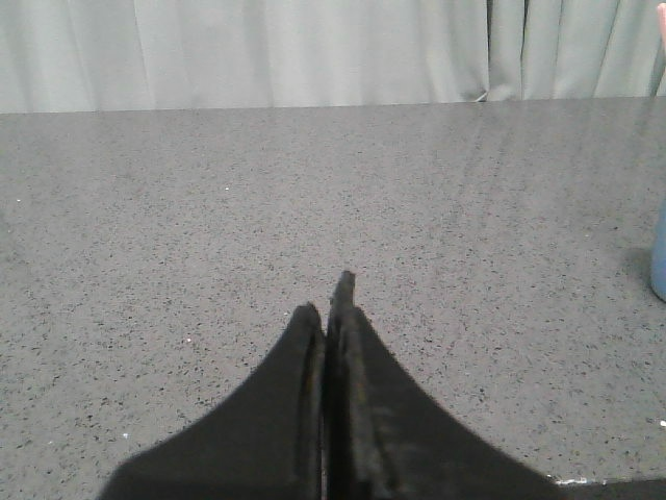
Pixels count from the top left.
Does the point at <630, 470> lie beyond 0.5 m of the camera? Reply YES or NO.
NO
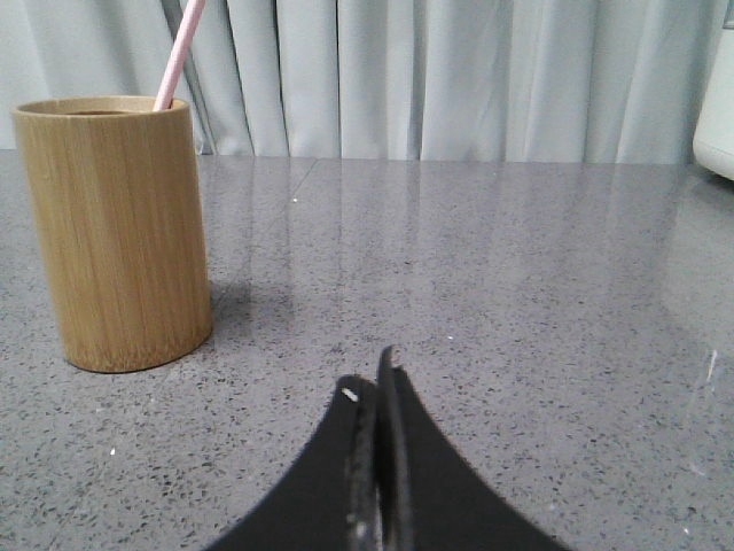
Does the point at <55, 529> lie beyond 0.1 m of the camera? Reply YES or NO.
YES
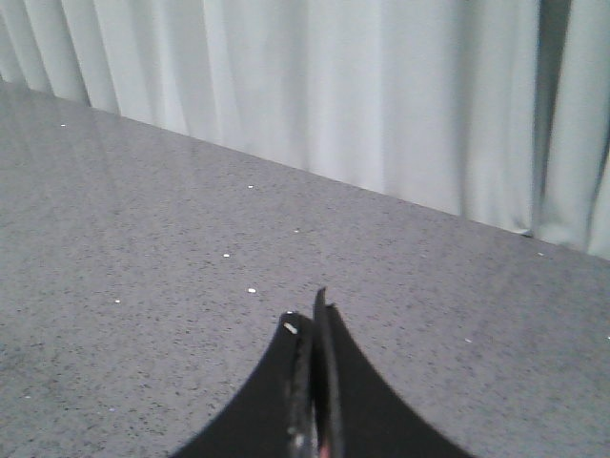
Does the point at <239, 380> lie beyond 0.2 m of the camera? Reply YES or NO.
YES
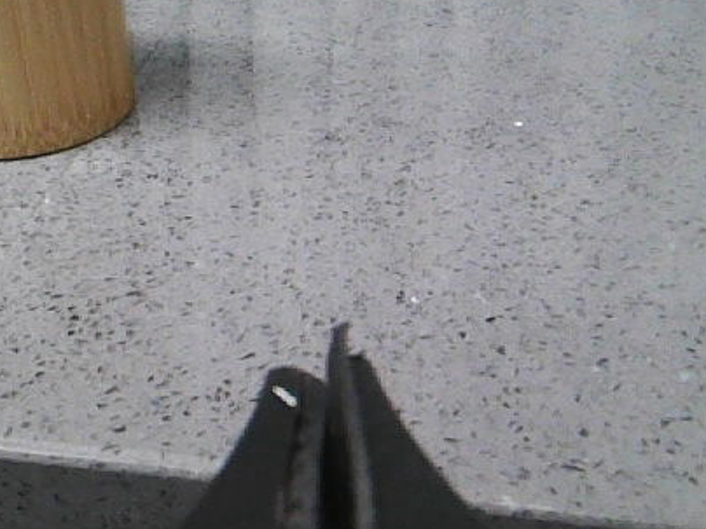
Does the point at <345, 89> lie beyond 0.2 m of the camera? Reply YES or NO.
YES
